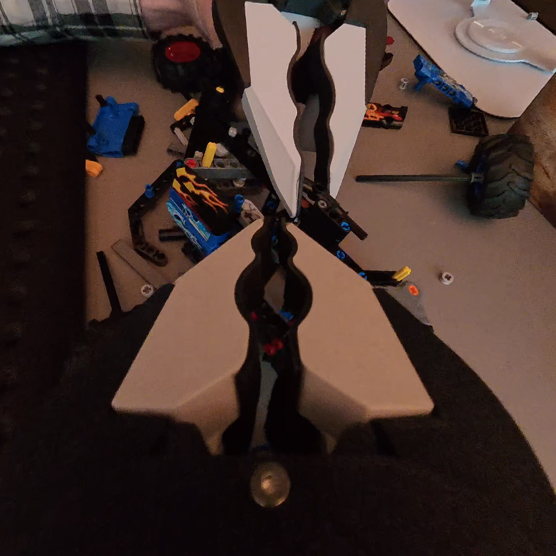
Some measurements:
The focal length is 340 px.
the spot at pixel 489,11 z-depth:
377mm.
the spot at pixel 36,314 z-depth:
172mm.
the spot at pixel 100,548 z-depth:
46mm.
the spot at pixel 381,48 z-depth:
172mm.
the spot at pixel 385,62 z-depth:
318mm.
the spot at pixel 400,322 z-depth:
84mm.
